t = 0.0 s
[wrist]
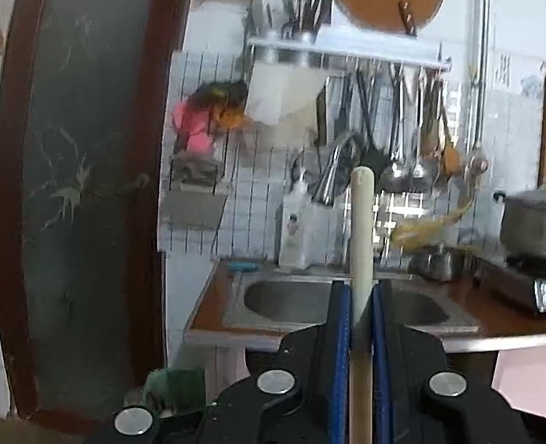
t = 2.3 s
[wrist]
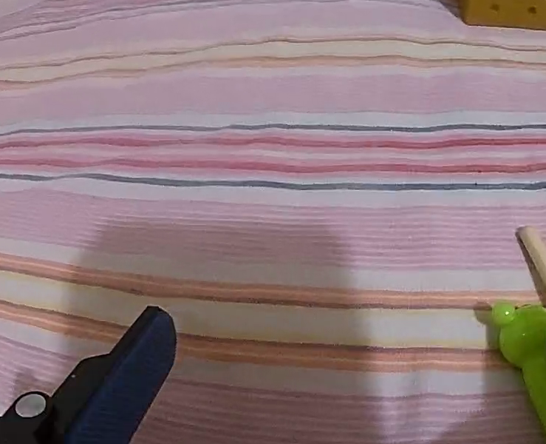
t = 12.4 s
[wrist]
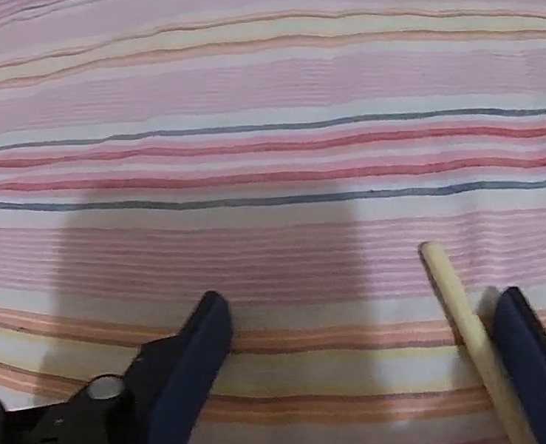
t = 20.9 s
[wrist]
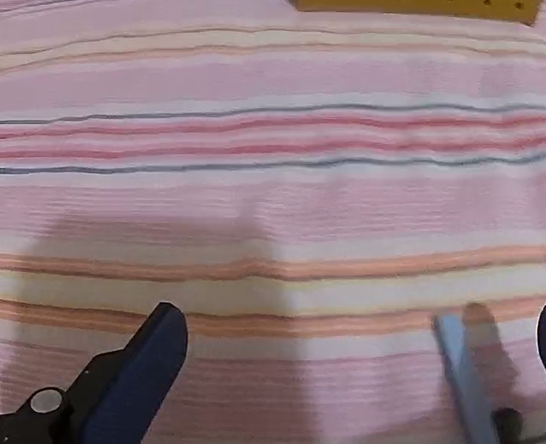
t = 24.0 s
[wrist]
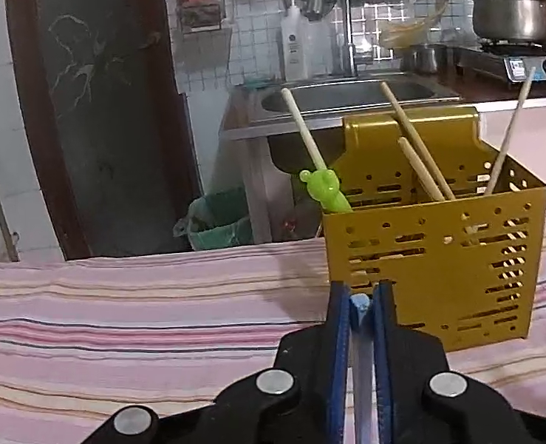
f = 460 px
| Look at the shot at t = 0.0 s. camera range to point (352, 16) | 4 ft |
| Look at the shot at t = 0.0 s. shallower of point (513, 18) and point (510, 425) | point (510, 425) |
